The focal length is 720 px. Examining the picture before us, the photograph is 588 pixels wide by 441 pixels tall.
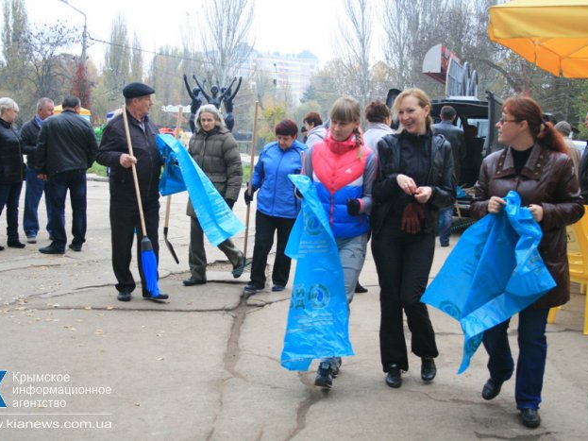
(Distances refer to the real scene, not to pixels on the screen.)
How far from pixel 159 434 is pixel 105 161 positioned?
10.8 feet

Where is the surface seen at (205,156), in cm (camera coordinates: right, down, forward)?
(-91, -66, 741)

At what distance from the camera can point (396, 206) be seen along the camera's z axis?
446 cm

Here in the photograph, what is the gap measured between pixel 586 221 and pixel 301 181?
116 inches

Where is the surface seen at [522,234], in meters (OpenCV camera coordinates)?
(1.19, 0.07, 3.78)

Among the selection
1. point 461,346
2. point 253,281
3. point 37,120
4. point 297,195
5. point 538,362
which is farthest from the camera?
point 37,120

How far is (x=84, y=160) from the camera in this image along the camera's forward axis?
910 cm

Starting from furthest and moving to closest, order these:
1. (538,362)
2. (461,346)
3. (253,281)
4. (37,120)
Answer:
(37,120) > (253,281) > (461,346) > (538,362)

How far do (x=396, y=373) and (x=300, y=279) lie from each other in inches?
34.3

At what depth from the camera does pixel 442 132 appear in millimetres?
10435

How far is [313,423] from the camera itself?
3950 millimetres

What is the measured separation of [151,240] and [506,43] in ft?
11.8

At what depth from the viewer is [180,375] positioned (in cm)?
469

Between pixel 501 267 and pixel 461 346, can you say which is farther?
pixel 461 346

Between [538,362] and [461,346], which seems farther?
[461,346]

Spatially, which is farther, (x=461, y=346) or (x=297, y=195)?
(x=461, y=346)

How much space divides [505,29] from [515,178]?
128 cm

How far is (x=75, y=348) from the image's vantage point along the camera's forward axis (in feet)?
16.9

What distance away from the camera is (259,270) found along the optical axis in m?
7.27

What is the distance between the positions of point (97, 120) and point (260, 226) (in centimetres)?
4383

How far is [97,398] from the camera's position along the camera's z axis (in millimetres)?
4205

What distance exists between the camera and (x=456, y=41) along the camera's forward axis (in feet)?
125

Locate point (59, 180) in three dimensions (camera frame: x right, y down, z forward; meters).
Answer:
(-2.92, -0.49, 8.98)
